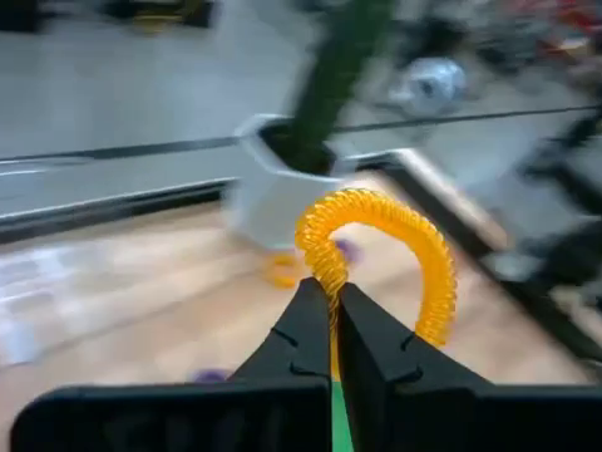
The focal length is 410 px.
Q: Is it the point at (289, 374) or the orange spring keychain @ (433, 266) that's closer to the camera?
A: point at (289, 374)
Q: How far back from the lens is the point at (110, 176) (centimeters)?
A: 171.4
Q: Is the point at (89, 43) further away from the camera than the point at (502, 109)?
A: no
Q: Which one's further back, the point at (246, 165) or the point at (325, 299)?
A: point at (246, 165)
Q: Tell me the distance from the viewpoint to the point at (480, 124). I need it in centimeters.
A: 377.5
